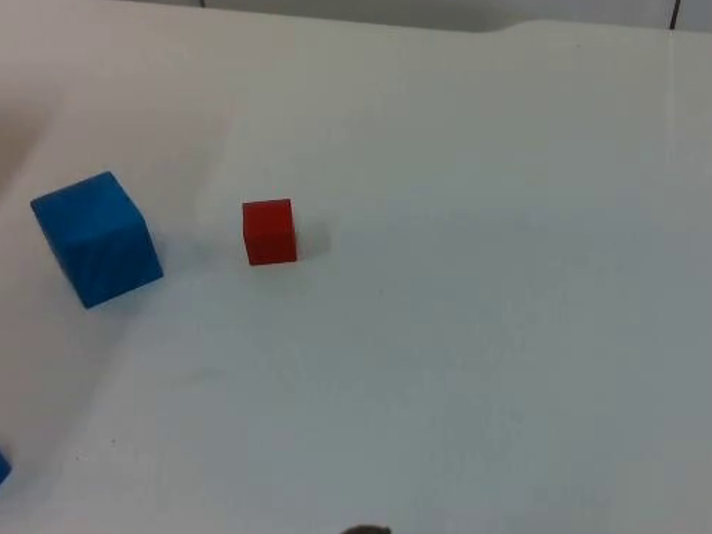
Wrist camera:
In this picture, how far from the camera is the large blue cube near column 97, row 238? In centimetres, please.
approx. 49.3 centimetres

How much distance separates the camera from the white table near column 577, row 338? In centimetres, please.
approx. 51.5 centimetres

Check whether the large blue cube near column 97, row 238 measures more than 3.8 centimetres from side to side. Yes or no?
yes

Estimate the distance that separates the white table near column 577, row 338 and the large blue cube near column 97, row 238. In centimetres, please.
approx. 27.9 centimetres

